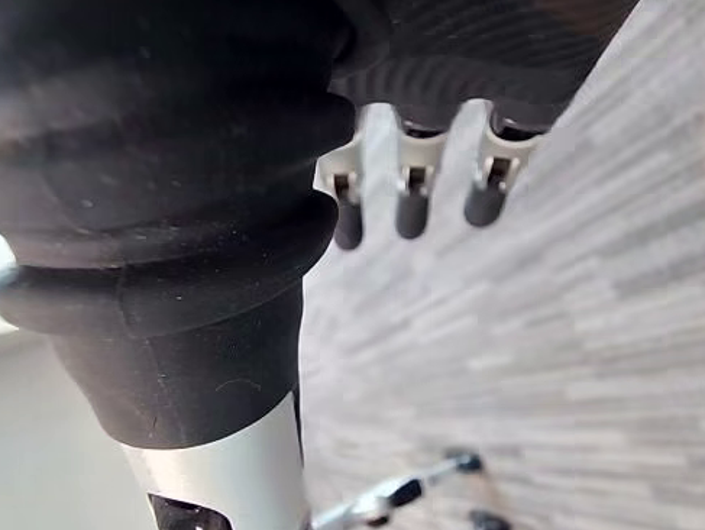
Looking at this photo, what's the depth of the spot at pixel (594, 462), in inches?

It's about 34.7 inches away.

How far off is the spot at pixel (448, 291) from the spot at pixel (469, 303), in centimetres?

Around 9.6 centimetres, point to point.

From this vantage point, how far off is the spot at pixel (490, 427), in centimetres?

It's 118.7 centimetres away.

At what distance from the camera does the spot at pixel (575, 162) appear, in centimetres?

The spot at pixel (575, 162) sits about 76.9 centimetres away.

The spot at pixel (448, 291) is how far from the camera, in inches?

Its depth is about 48.2 inches.

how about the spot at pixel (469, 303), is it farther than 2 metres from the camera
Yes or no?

No

